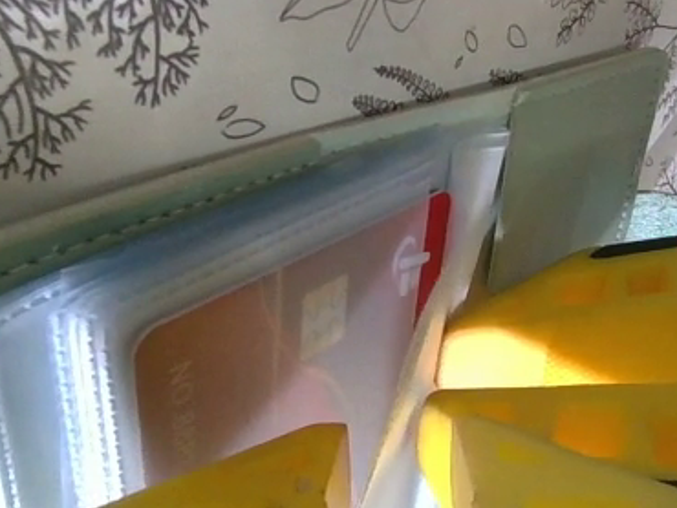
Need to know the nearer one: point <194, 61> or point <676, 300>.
Point <194, 61>
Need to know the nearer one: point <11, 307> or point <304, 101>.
Point <11, 307>
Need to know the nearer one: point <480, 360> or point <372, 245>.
Point <372, 245>
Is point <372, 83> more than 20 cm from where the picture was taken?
No
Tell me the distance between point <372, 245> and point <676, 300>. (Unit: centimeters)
About 6.1 cm
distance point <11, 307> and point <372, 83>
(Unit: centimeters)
About 5.6 cm
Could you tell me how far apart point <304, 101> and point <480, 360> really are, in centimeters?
About 6.6 cm
